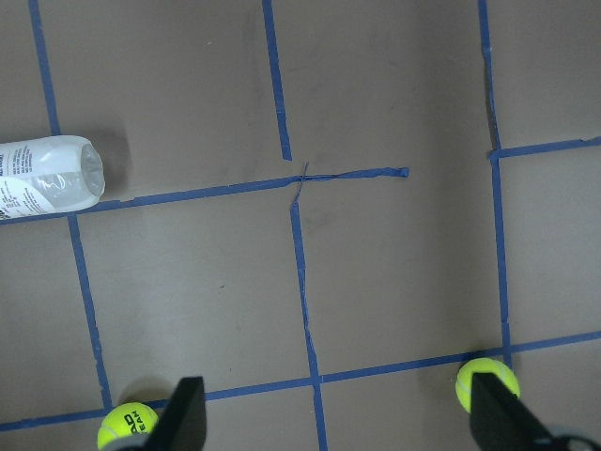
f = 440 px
lens-to-point at x=33, y=47 distance: 457 mm
the point at x=469, y=243 depth from viewpoint: 514 mm
measured distance the point at x=82, y=77 to the point at x=157, y=365: 331 mm
